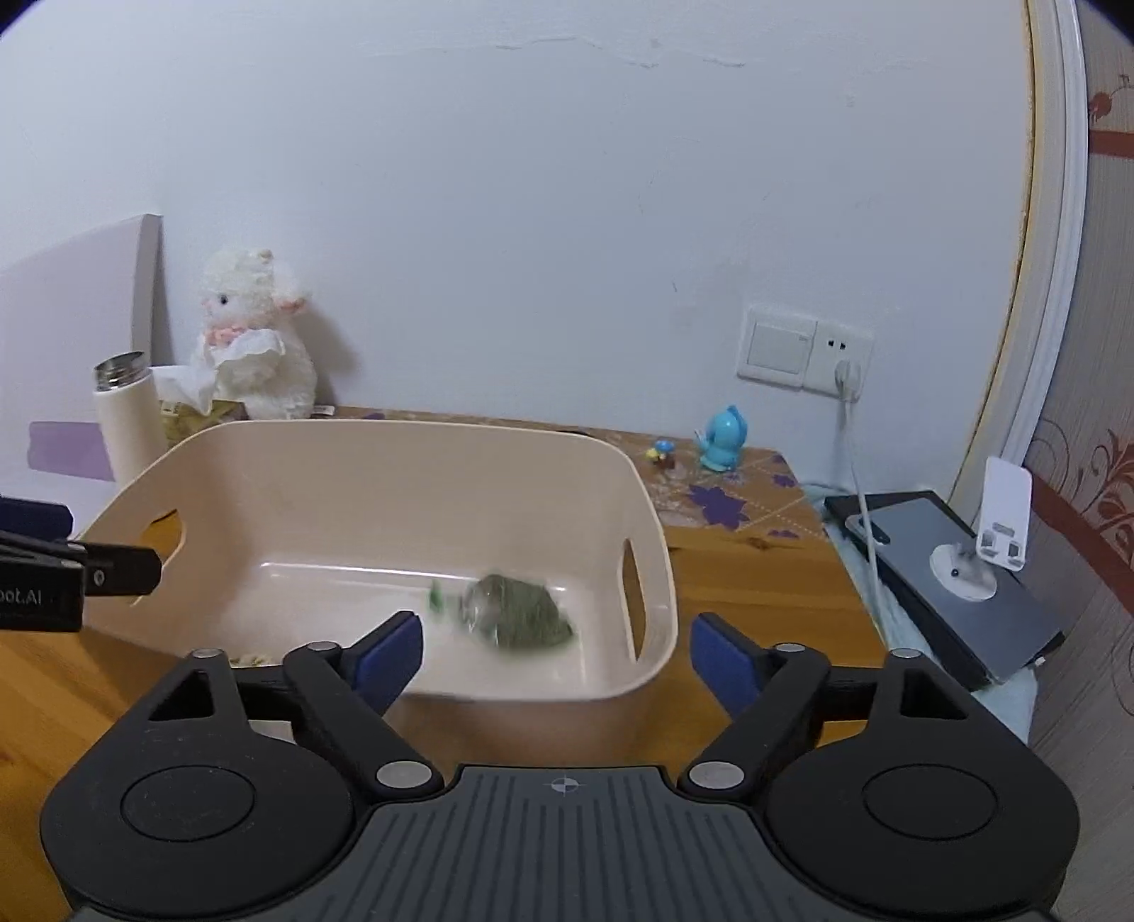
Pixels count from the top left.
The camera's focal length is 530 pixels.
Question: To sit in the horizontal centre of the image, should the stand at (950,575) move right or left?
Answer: left

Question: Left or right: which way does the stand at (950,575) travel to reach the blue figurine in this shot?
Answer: left

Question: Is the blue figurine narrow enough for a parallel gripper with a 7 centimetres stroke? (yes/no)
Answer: yes

